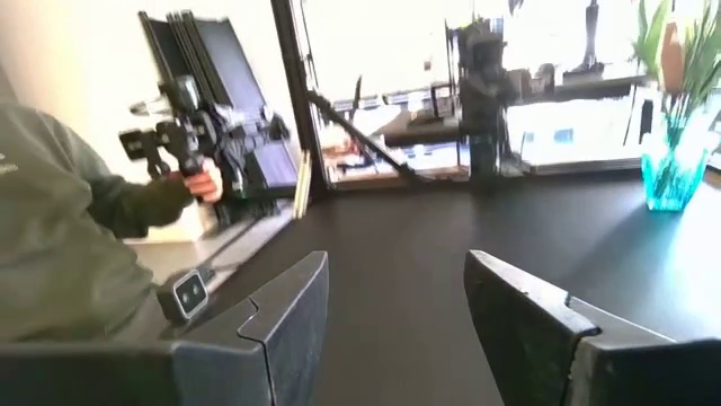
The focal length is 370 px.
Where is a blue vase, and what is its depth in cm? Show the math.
Position in the image: (677, 151)
Endpoints: (670, 210), (679, 120)
Apparent size = √((679 - 670)² + (210 - 120)²) = 90 px
Actual size ≈ 12.6 cm
Depth = focal length · actual size / apparent size = 370 · 12.6 / 90 = 51.8 cm
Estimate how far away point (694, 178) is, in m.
0.498
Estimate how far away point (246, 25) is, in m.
3.206
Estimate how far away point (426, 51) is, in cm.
318.5
